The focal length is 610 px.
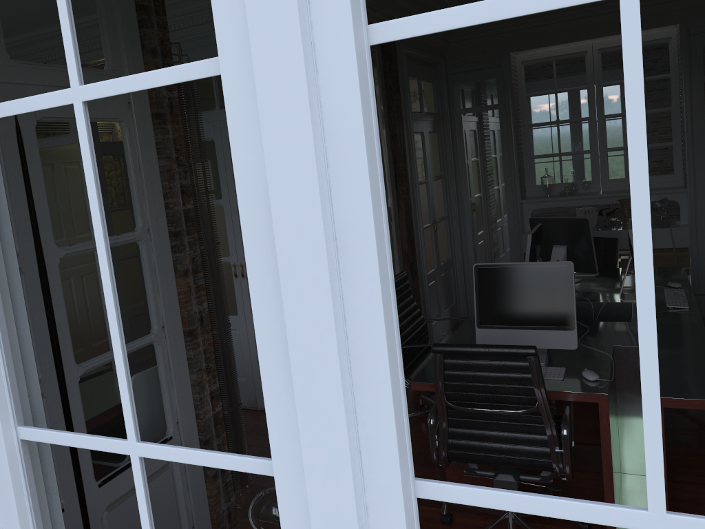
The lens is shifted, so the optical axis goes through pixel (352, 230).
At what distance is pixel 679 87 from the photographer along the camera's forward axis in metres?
5.69

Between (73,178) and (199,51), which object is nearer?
(73,178)

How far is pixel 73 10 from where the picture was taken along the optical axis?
411 centimetres

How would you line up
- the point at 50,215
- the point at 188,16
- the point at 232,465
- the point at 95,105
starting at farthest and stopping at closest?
the point at 188,16 > the point at 95,105 > the point at 50,215 > the point at 232,465

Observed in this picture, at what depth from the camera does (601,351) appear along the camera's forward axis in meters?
3.01

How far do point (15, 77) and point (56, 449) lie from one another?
1.26m

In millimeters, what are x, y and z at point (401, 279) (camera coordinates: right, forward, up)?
(318, 3994, -325)

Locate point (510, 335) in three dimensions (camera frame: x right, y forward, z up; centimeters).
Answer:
(78, 301, -52)

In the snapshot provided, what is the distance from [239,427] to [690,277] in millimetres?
4834

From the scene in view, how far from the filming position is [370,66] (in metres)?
0.69

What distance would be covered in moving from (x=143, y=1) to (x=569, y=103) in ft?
15.5

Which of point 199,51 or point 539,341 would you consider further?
point 199,51

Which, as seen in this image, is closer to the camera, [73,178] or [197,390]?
[73,178]

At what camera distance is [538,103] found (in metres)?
6.27

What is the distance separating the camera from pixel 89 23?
14.6ft

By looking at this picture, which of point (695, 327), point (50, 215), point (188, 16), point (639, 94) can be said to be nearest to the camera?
point (639, 94)

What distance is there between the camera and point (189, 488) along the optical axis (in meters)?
2.67

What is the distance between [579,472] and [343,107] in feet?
10.6

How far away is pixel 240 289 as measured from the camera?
452 centimetres

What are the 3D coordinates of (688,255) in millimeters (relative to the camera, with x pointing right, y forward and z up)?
(3076, 5575, -233)

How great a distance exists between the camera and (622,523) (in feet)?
2.15

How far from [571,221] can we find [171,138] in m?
2.93

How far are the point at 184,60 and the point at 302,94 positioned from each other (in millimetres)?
4030
